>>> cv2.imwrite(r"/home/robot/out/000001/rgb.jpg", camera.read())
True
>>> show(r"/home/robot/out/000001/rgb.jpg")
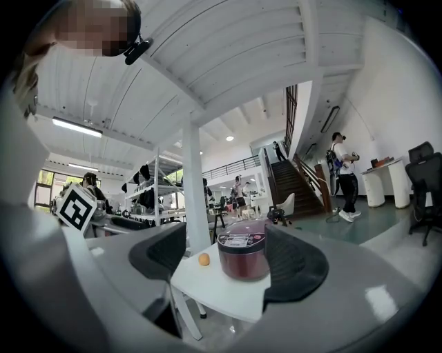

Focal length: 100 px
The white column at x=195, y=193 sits 1.50 m from the camera.
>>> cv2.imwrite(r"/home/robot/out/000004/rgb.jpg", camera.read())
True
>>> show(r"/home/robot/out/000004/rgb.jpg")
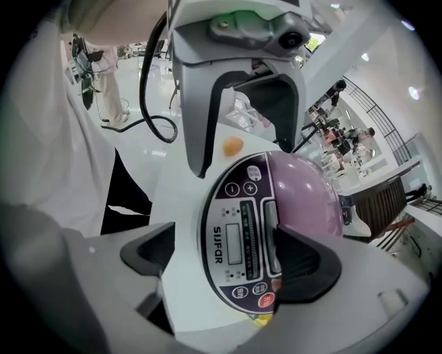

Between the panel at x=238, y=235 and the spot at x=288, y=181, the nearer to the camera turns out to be the panel at x=238, y=235.
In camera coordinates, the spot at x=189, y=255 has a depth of 0.22 m.
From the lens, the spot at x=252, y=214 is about 0.10 m away.
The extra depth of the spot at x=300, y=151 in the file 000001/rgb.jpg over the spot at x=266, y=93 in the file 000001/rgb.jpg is 2.75 m.
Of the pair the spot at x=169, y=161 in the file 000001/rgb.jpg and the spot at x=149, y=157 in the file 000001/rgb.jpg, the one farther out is the spot at x=149, y=157 in the file 000001/rgb.jpg.
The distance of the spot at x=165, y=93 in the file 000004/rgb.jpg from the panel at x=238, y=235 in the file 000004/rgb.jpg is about 2.31 m.
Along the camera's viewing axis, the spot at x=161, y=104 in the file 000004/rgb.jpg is 1.32 m out.
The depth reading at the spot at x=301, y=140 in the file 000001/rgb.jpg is 3.04 m.
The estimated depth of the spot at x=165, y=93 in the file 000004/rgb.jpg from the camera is 1.45 m.
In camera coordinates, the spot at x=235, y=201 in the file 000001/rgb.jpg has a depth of 3.82 m.
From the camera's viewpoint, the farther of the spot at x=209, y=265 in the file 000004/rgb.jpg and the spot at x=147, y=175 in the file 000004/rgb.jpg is the spot at x=147, y=175 in the file 000004/rgb.jpg.
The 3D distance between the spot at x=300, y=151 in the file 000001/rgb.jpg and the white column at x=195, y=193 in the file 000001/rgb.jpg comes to 4.89 m.
